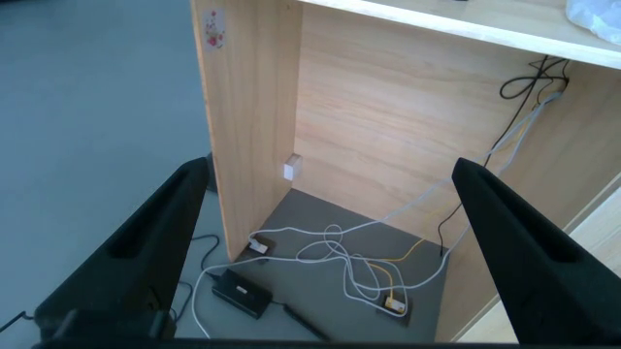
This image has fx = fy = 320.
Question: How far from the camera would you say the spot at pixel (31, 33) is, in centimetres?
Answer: 241.9 cm, roughly.

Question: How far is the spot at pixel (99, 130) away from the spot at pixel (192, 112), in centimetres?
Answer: Best guess: 50.2 cm.

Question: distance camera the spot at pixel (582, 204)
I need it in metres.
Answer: 0.566 m, roughly.

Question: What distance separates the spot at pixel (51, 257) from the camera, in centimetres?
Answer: Approximately 122.8 cm.

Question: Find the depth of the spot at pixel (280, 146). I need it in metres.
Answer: Roughly 1.242 m from the viewpoint.

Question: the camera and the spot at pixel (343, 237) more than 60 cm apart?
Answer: Yes.

